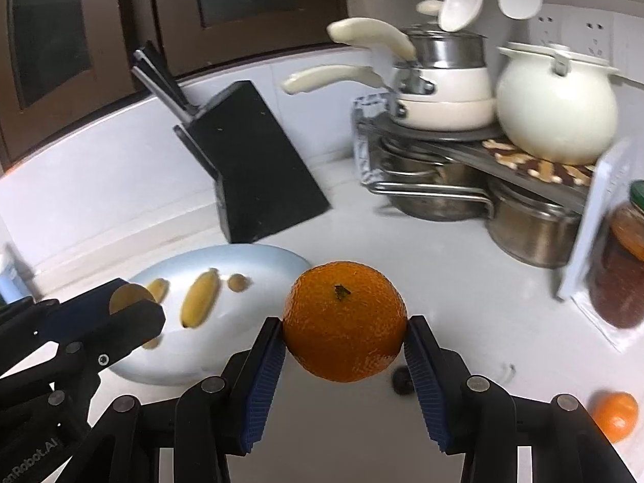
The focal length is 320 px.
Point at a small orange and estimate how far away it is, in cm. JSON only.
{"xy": [343, 314], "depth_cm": 10.2}
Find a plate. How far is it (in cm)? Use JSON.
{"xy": [187, 356], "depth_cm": 29.6}
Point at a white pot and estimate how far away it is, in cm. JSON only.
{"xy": [557, 109], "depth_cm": 24.6}
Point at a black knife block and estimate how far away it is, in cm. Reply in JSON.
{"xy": [266, 192], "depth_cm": 44.3}
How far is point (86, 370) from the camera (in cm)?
7.8
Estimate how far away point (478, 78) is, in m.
0.357
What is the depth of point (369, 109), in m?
0.492
